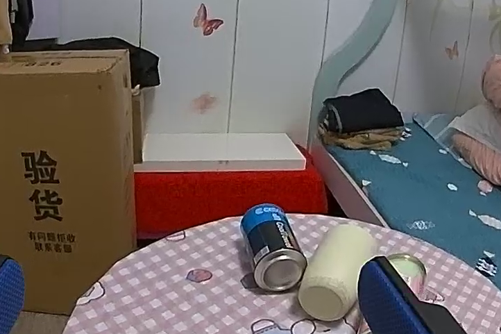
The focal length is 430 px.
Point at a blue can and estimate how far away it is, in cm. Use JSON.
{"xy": [273, 246], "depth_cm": 47.9}
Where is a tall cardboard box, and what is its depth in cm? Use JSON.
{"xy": [50, 121], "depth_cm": 108.1}
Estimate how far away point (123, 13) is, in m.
1.688
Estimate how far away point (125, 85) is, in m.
1.271
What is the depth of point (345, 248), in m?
0.454
